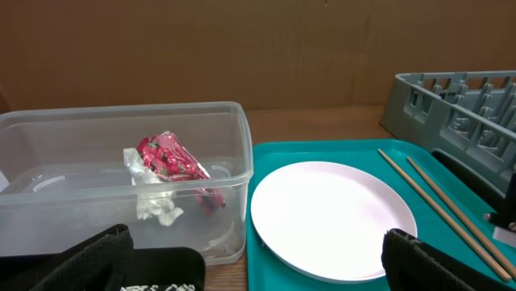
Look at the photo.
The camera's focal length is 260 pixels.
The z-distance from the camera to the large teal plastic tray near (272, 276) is ten inches.
